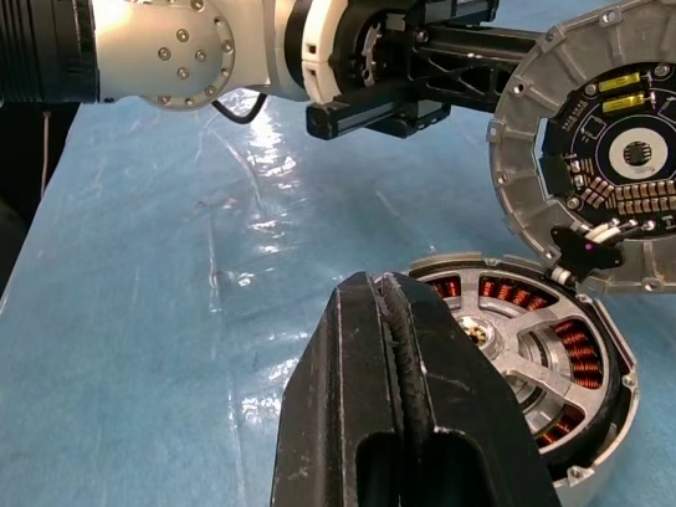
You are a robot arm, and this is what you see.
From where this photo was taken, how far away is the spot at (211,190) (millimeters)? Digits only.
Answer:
333
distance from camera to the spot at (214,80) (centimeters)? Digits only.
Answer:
22.2
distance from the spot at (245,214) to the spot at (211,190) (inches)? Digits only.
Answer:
1.8
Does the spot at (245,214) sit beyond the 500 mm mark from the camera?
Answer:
No.
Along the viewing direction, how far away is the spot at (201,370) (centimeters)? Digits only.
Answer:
21.4
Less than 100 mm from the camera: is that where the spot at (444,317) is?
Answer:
Yes.
